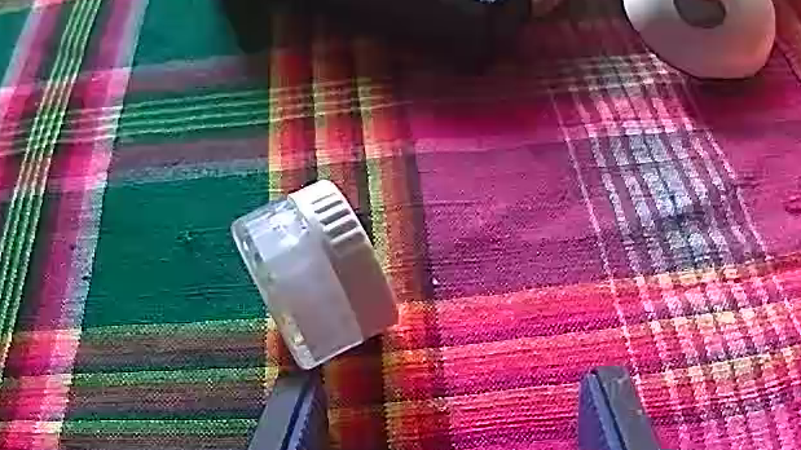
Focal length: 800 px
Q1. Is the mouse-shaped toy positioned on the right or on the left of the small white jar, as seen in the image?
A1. Right.

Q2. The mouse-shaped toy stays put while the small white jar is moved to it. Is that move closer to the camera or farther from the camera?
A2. Farther.

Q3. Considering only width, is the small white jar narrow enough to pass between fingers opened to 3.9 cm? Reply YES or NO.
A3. YES.

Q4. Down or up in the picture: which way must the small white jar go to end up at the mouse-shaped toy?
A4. Up.

